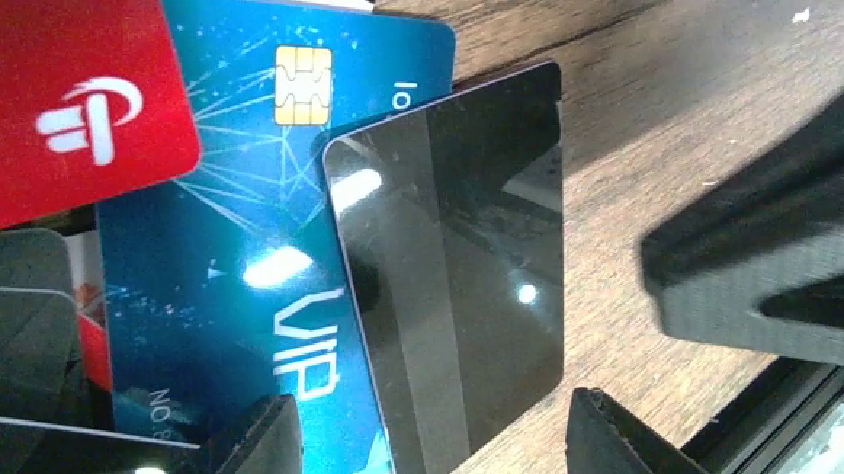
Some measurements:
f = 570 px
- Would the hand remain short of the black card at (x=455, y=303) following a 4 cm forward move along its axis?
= No.
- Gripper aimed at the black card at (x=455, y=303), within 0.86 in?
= Yes.
